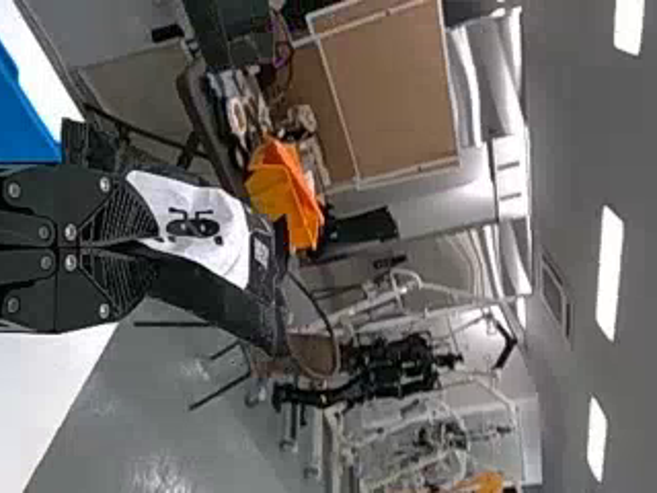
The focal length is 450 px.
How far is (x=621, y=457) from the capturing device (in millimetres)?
4468

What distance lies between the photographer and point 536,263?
540.0 centimetres

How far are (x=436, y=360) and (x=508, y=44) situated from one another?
2952mm

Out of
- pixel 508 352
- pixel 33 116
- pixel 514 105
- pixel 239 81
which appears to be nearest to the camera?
pixel 33 116

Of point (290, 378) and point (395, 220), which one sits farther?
point (395, 220)

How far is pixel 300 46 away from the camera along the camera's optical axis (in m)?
3.260

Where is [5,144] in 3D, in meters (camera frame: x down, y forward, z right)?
(-0.117, 0.484, -0.373)

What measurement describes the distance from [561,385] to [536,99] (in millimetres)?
3382

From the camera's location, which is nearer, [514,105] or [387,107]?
[387,107]

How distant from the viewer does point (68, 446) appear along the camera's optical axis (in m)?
1.436

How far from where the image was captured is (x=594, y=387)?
4683 mm

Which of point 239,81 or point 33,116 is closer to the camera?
point 33,116

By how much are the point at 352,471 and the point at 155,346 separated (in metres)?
3.687

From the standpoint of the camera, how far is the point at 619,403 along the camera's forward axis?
13.945 feet

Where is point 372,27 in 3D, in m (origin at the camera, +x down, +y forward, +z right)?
(-1.579, 3.222, 0.312)

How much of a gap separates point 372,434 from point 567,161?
11.025 feet

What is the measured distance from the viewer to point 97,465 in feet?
5.057

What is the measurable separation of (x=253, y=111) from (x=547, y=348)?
17.662ft

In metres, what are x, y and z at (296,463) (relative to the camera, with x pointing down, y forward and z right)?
(1.690, 3.457, -0.254)

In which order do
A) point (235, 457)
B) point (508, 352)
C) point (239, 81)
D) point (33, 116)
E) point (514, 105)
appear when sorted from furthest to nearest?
point (514, 105) > point (508, 352) > point (235, 457) > point (239, 81) > point (33, 116)

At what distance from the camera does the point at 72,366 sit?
0.542 meters

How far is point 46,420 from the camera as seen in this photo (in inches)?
19.16

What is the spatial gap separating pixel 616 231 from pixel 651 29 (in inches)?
56.77
